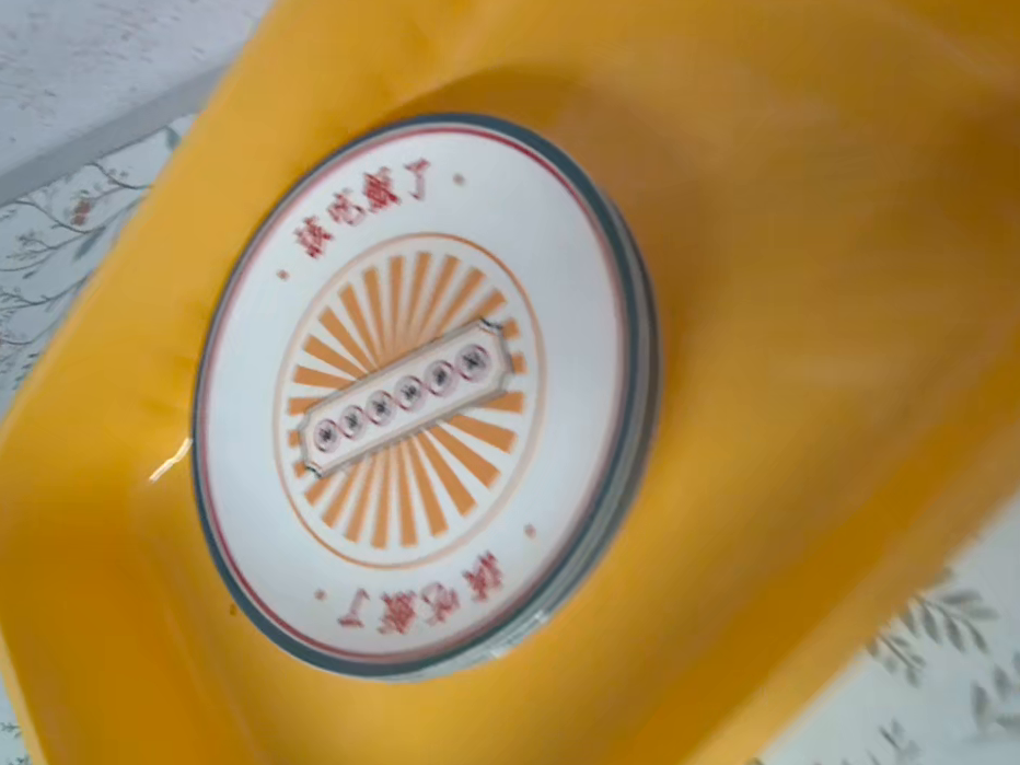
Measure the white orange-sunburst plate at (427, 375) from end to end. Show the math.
Physical span ≈ 17.4 cm
Edges: (354, 673), (498, 121)
Span in the image = √((498 - 354)² + (673 - 121)²) = 570 px
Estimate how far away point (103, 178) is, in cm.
40.9
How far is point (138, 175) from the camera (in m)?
0.393
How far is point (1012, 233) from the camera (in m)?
0.192
